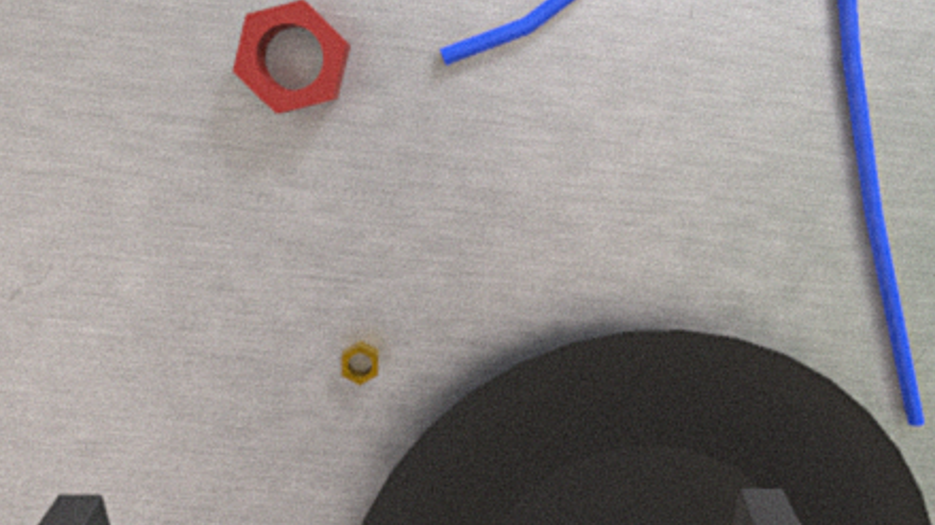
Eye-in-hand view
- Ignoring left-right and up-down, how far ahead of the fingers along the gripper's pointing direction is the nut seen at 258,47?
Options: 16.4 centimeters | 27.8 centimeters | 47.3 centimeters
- 16.4 centimeters
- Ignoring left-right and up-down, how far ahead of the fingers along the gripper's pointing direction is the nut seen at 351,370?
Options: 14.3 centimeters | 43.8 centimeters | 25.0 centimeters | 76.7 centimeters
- 14.3 centimeters
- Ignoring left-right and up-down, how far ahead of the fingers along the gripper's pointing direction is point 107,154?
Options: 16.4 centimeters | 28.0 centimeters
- 16.4 centimeters
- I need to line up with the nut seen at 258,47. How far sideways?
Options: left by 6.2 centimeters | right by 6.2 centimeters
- left by 6.2 centimeters
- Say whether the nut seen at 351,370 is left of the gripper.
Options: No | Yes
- Yes
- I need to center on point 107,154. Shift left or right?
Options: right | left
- left
